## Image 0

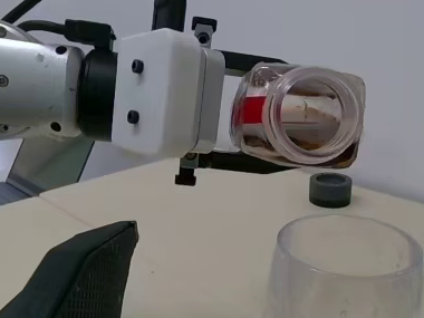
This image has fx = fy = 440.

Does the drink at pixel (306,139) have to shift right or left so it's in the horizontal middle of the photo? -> left
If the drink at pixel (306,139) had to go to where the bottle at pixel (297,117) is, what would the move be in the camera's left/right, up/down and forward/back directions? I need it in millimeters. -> left 4 mm; up 9 mm; back 3 mm
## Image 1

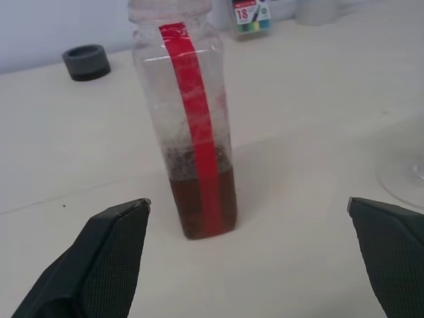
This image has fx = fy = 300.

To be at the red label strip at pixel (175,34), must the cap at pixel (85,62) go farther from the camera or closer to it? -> closer
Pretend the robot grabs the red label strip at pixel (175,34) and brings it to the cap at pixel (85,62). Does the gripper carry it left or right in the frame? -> left
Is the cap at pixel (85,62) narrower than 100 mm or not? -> yes
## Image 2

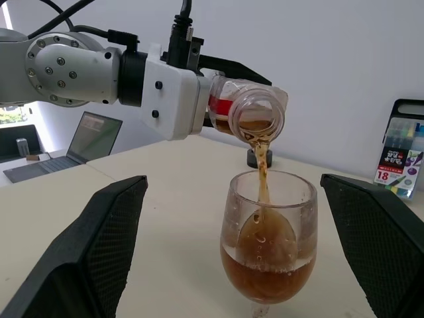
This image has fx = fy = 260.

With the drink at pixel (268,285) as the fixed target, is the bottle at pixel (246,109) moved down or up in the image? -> down
